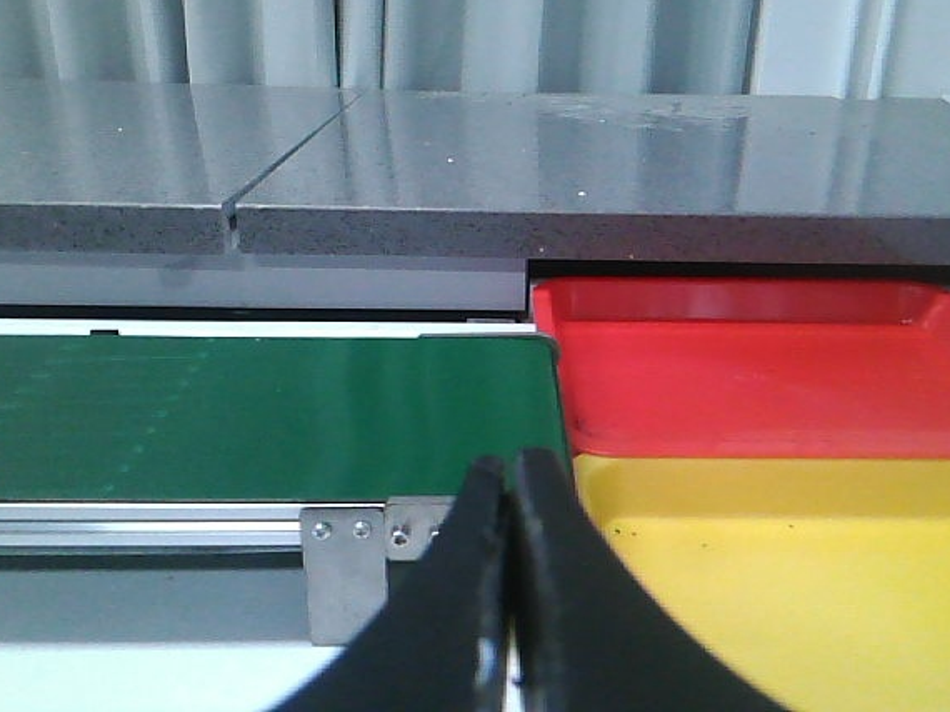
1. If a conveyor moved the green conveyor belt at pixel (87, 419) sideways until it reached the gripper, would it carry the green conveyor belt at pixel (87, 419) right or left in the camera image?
right
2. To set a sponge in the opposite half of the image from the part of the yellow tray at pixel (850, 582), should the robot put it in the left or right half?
left
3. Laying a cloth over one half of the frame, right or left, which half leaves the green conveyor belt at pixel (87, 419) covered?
left
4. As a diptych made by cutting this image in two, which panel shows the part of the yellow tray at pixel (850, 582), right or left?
right
